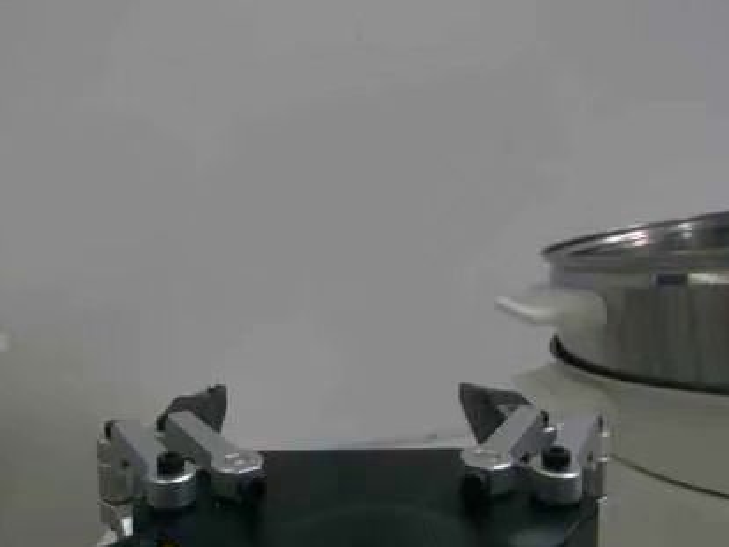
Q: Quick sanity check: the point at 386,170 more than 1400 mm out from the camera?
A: No
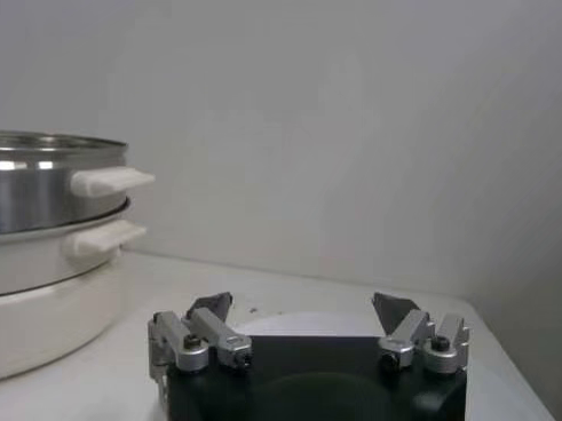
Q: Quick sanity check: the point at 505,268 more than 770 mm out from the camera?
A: No
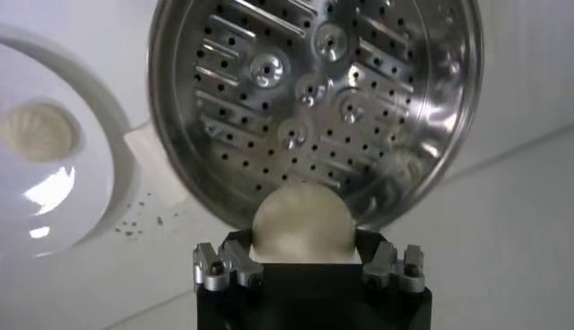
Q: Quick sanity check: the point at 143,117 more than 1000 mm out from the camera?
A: No
